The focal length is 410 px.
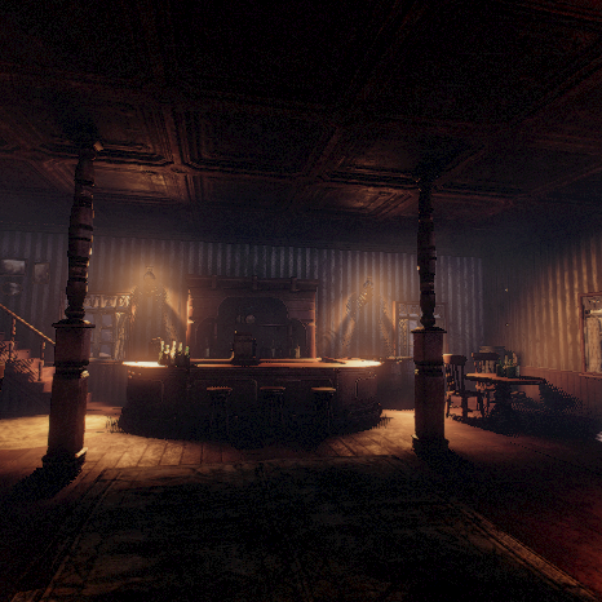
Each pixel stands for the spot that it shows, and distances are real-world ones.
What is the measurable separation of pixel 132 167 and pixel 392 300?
7.24 m

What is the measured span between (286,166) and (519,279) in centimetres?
720

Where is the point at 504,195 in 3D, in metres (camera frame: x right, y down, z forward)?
(3.45, -1.80, 6.97)

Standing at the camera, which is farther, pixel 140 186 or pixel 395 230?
pixel 395 230

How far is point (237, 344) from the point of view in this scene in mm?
7448

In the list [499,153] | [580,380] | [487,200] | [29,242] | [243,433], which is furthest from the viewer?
[29,242]

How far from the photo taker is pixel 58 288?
30.6 ft

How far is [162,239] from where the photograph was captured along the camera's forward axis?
983 cm

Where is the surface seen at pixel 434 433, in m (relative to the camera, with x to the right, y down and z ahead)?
(1.76, 1.74, 5.51)

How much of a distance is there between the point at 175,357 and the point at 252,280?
9.76 feet

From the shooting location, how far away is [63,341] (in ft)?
15.3

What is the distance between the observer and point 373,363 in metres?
8.36

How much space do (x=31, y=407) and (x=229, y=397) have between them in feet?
13.0

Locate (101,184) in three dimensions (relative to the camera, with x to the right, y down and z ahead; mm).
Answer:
(-3259, -1918, 6691)

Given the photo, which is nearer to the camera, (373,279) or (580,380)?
(580,380)

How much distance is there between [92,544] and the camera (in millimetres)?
3067

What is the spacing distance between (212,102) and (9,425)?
6.13m

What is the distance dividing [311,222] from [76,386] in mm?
5693

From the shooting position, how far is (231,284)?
970 centimetres

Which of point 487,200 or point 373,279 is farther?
point 373,279

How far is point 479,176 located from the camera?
6131mm

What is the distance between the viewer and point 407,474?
15.3ft

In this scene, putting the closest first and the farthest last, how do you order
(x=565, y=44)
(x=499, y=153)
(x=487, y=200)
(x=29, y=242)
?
(x=565, y=44), (x=499, y=153), (x=487, y=200), (x=29, y=242)
